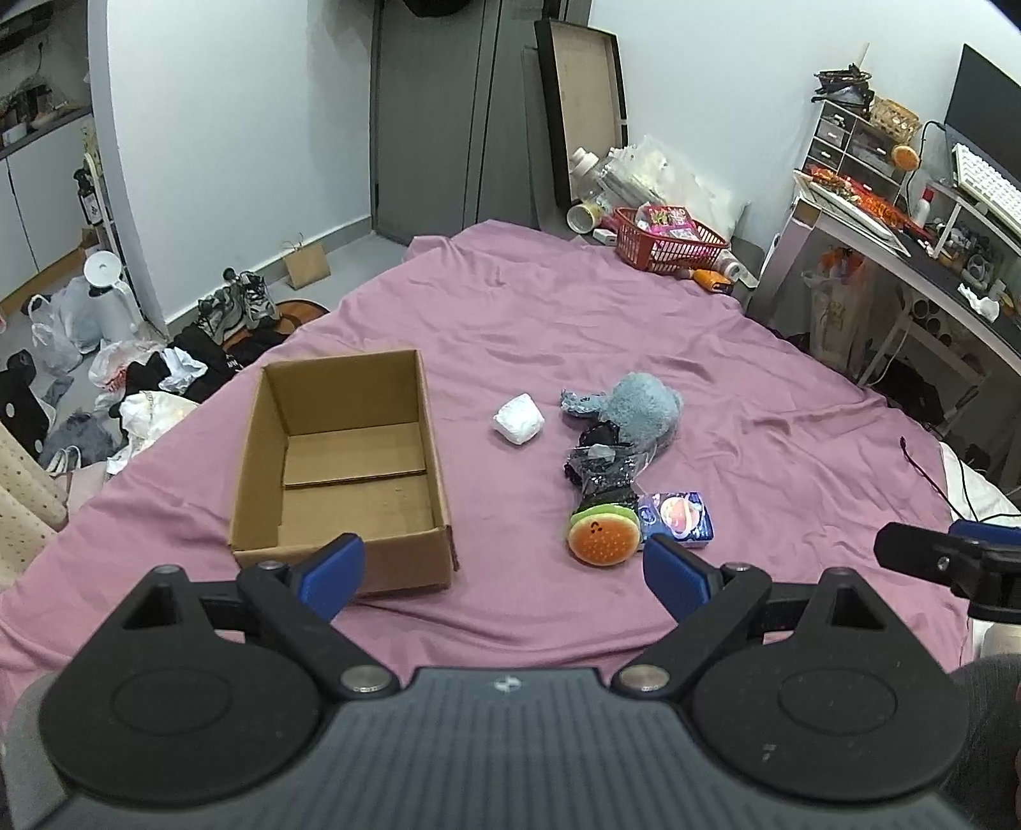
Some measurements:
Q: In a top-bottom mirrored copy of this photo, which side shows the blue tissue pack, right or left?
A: right
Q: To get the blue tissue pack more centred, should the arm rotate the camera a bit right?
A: yes
